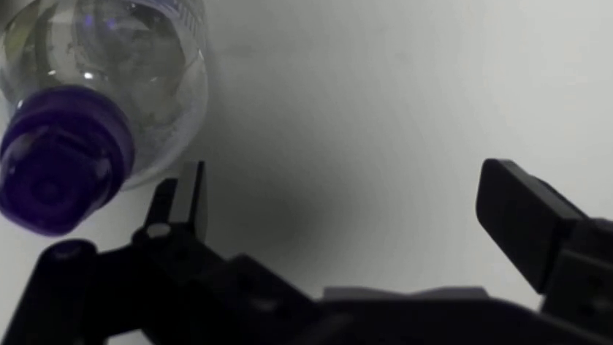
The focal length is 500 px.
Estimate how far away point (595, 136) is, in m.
0.42
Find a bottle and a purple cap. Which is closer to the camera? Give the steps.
Bottle: pixel (100, 68), depth ≈ 14.9 cm
Purple cap: pixel (68, 147), depth ≈ 11.5 cm
Compare the depths: 11.5 < 14.9
Closer to the camera: purple cap
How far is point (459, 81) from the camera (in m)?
0.39
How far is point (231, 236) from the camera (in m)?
0.42
